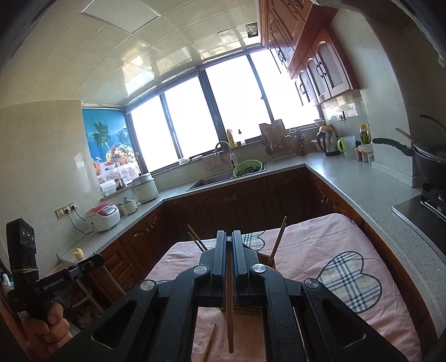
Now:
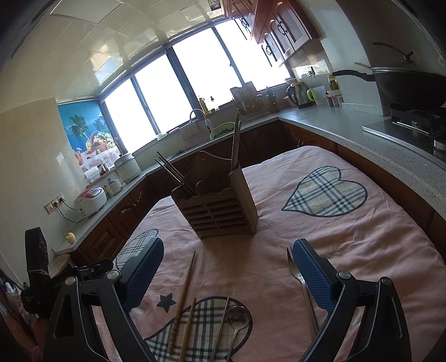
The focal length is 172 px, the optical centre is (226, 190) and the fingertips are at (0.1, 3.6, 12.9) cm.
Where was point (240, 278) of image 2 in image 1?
[256, 359]
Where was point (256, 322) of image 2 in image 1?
out of view
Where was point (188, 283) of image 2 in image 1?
[208, 354]
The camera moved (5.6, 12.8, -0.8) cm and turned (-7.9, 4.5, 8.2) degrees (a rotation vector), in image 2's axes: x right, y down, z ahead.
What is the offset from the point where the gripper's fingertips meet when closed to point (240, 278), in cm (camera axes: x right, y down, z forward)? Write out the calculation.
Match in image 1: (256, 359)
Lens distortion: too large to triangulate
Depth by eye: about 24.1 cm
Right of the camera: about 2.3 cm
Down from the camera: about 13.7 cm
From the fingertips = (right, down, depth) - fingertips = (2.3, 13.7, 24.1) - (0.1, 3.6, 12.9) = (2.2, 10.1, 11.2) cm
Would closing now pinch that exact spot? no
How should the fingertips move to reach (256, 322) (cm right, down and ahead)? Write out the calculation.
Match in image 1: out of view, so can't triangulate
Depth by eye: about 16.8 cm
Right of the camera: about 3.9 cm
Down from the camera: about 16.6 cm
From the fingertips = (right, down, depth) - fingertips = (3.9, 16.6, 16.8) - (0.1, 3.6, 12.9) = (3.8, 13.0, 3.9) cm
Would closing now pinch that exact spot? no
